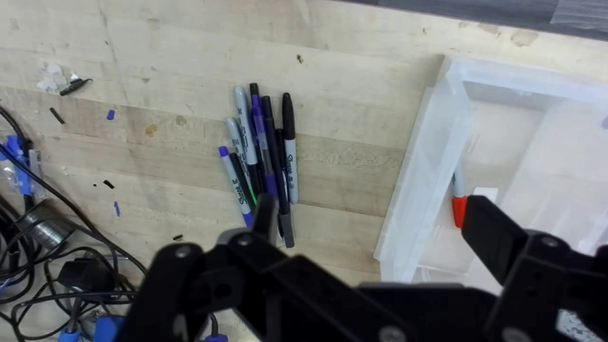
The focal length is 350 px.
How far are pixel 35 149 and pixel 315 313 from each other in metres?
0.49

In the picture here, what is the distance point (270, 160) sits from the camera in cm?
38.4

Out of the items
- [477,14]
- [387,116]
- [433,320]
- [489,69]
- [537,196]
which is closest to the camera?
[433,320]

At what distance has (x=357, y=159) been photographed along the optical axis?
1.299 feet

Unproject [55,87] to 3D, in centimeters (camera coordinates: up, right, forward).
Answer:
(9.5, -28.1, 39.1)

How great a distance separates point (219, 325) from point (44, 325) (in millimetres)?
307

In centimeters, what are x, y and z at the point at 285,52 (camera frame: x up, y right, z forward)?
(12.0, -2.1, 35.0)

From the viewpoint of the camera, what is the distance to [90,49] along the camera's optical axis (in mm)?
367

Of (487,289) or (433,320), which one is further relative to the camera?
(487,289)

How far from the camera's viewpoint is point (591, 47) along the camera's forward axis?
12.65 inches

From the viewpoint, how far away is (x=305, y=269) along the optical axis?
3.64 inches

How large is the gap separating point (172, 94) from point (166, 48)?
4.8cm

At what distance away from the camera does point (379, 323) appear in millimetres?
72

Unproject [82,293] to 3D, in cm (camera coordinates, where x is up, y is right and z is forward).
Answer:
(-16.9, -31.0, 48.4)

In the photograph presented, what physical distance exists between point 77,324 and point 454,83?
2.108 ft

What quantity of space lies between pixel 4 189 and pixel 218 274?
519 millimetres

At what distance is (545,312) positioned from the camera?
3.03 inches

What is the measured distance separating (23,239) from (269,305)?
1.836ft

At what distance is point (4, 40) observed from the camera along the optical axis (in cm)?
37.2

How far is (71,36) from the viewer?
0.36 m

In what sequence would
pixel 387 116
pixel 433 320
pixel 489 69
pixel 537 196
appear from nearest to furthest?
pixel 433 320 < pixel 489 69 < pixel 387 116 < pixel 537 196

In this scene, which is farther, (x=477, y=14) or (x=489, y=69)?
(x=477, y=14)

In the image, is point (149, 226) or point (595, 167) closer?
point (595, 167)
